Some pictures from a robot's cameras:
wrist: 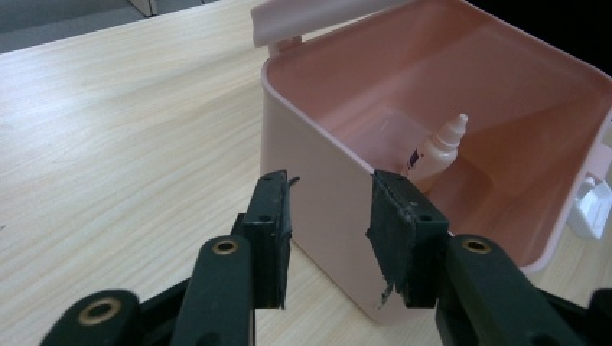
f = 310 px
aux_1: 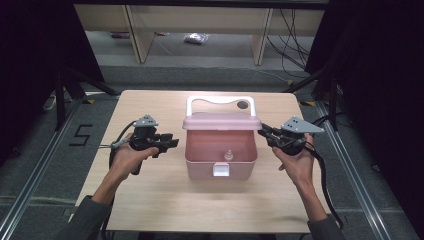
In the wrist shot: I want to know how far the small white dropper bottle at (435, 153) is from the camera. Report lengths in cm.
25.6 cm
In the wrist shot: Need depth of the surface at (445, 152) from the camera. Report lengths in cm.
25.4 cm
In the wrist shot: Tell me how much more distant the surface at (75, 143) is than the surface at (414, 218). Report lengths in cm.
19.7 cm
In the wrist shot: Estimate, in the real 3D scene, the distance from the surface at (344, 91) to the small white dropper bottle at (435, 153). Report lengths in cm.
9.2 cm
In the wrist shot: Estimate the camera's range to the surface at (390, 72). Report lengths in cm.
31.3 cm
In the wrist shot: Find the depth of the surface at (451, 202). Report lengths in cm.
29.2 cm
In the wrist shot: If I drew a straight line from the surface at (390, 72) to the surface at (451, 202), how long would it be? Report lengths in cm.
14.0 cm
